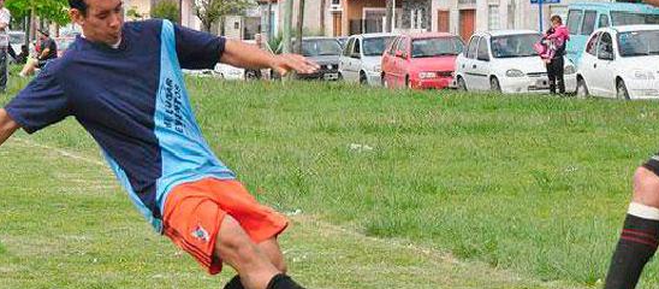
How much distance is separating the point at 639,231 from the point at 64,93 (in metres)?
2.30

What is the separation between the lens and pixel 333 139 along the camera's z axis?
66.3 ft

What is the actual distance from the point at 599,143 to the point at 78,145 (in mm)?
5635

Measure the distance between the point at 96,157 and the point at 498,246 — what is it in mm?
7978

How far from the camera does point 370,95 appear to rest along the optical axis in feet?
93.6

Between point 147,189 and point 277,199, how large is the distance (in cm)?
715

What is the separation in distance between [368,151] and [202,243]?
11.6 m

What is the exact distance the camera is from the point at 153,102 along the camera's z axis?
701cm

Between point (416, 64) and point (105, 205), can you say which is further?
point (416, 64)

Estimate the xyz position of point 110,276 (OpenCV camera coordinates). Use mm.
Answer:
(-1244, 746, 10176)

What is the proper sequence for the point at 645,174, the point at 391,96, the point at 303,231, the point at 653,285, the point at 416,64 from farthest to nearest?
the point at 416,64
the point at 391,96
the point at 303,231
the point at 653,285
the point at 645,174

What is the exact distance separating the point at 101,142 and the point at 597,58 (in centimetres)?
2485

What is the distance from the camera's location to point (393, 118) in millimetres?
22828

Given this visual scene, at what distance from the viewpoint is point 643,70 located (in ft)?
97.9

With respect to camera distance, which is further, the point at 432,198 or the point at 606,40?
the point at 606,40

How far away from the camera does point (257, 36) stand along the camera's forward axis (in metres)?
72.0

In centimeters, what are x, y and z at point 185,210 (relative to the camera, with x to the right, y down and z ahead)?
(-55, 25, 688)

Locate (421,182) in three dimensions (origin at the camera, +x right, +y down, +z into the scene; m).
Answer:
(0.78, 0.32, 15.11)

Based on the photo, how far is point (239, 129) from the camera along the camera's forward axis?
21.6 m

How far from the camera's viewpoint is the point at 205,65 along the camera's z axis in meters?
7.38

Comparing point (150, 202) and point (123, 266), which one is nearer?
point (150, 202)

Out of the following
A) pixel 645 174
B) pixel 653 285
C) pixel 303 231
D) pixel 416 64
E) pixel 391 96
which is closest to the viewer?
pixel 645 174

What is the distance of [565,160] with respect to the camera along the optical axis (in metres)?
17.4
